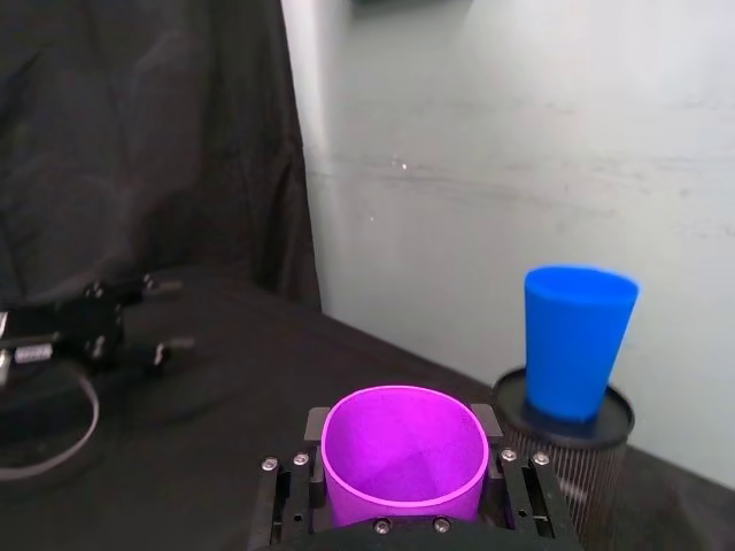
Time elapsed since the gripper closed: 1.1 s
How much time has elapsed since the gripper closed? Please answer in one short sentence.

The time elapsed since the gripper closed is 1.1 s.

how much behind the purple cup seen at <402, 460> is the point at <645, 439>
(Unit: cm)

roughly 50.5 centimeters

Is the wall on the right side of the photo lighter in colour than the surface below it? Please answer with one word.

Yes

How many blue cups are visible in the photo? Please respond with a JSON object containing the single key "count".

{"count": 1}

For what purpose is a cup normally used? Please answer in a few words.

Holding drinks

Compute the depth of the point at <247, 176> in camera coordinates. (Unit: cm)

roughly 89.1 centimeters

